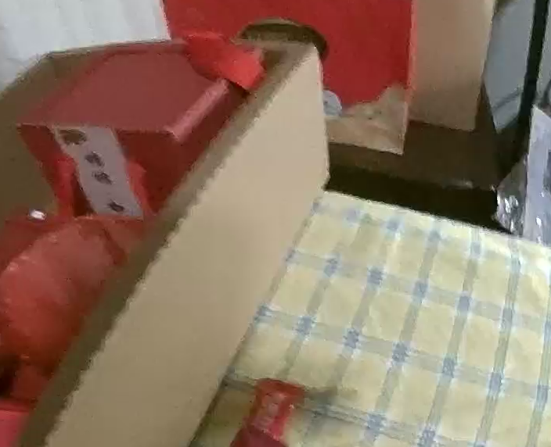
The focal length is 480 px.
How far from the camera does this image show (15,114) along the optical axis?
348mm

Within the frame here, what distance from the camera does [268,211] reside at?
0.896ft

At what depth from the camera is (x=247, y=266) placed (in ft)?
0.85

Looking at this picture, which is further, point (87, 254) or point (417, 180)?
point (417, 180)

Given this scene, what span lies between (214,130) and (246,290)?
0.09 m

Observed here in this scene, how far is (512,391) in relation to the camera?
0.24 m

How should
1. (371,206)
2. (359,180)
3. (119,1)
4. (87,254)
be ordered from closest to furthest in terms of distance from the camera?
1. (87,254)
2. (371,206)
3. (119,1)
4. (359,180)

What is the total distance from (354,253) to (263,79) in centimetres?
12.9

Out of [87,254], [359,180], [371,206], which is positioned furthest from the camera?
[359,180]

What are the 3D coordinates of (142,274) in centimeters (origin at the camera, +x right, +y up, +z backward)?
(-4.9, -1.8, -17.4)

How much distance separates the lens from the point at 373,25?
53.6cm

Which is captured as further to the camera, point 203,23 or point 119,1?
point 203,23

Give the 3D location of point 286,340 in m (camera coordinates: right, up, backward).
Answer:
(0.006, -0.068, -0.277)

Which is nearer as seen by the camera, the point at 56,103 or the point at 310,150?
the point at 56,103

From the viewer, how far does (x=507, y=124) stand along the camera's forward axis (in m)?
1.07

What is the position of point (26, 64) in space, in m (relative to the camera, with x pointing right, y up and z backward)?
(-0.214, 0.154, -0.372)

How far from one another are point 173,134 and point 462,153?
0.55 metres

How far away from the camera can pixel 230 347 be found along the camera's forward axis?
0.848 ft

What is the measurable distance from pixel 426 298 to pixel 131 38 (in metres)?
0.42

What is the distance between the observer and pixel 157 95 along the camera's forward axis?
0.25 metres

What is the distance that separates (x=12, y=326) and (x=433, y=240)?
10.34 inches

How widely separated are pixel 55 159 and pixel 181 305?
141mm

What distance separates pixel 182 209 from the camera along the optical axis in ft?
0.64
